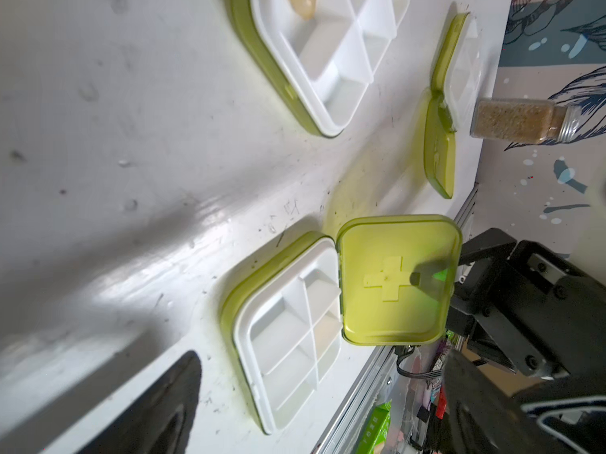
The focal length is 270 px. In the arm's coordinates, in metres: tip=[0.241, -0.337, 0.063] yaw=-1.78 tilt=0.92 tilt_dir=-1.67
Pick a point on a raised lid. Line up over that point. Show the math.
Raised lid: at (398, 279)
Going straight down, the gripper lands at: (237, 303)
Offset right in the image ≈ 0.081 m
Offset up in the image ≈ -0.015 m, after correcting for the viewing angle (in raw pixels, the point is above the landing spot)
Image right, in the arm's axes = (cos(yaw), sin(yaw)) = (cos(-1.78), sin(-1.78)) = (-0.208, -0.978)
Image up, in the arm's axes = (-sin(yaw), cos(yaw)) = (0.978, -0.208)
Move = offset right × image right + offset up × image up = 0.081 × (-0.208, -0.978) + (-0.015) × (0.978, -0.208) = (-0.032, -0.076) m
Target = tip + move = (0.241, -0.337) + (-0.032, -0.076) = (0.209, -0.413) m
Distance to move = √((-0.032)² + (-0.076)²) = 0.082 m
Lined up already (within 0.02 m)? 0.082 ≥ 0.02, so no
